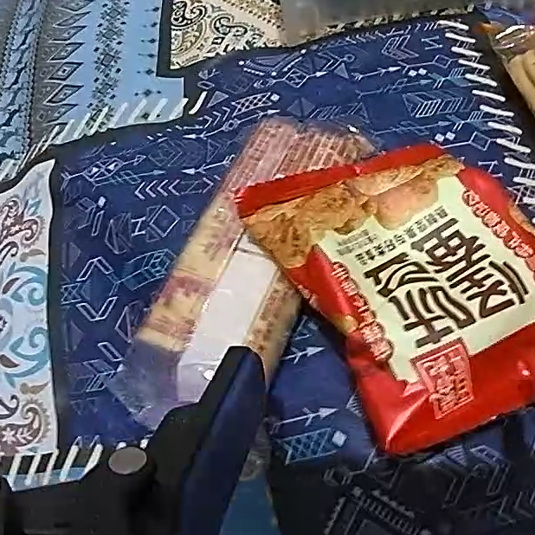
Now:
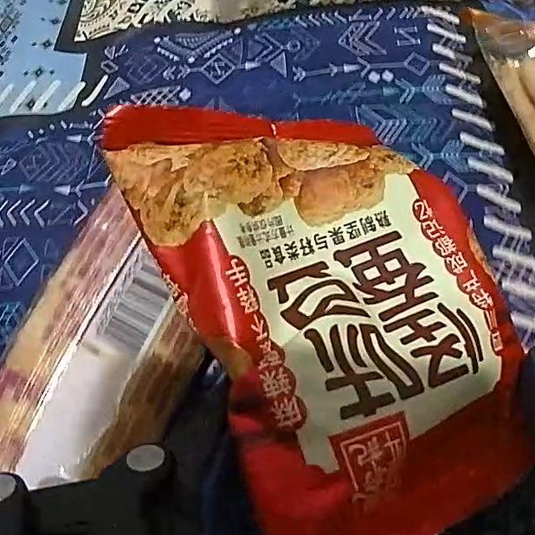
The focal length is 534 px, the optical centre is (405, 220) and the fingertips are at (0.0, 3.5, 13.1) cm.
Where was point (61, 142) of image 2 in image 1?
[179, 139]
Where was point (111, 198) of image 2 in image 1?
[230, 173]
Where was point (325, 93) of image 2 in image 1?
[378, 87]
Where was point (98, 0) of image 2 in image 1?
[184, 37]
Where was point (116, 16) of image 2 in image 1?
[203, 47]
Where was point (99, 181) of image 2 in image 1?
[218, 163]
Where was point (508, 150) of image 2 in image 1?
[517, 113]
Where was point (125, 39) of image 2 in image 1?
[214, 64]
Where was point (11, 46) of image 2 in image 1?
[117, 76]
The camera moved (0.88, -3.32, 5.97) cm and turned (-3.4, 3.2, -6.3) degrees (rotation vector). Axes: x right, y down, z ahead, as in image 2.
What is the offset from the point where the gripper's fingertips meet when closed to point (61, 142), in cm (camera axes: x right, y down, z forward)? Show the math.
In image 1: (179, 139)
Lens distortion: too large to triangulate
Depth ≈ 14.8 cm
Right of the camera ≈ -11.3 cm
Down from the camera ≈ -2.6 cm
From the fingertips = (right, down, depth) − fingertips = (-11.3, -2.6, 14.8) − (0.0, 3.5, 13.1) = (-11.3, -6.1, 1.7) cm
Between the fingers? no
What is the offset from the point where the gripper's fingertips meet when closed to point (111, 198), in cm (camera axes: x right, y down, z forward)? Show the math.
In image 1: (230, 173)
Lens distortion: too large to triangulate
Depth ≈ 11.8 cm
Right of the camera ≈ -7.3 cm
Down from the camera ≈ -0.5 cm
From the fingertips = (right, down, depth) − fingertips = (-7.3, -0.5, 11.8) − (0.0, 3.5, 13.1) = (-7.3, -4.0, -1.3) cm
Between the fingers? no
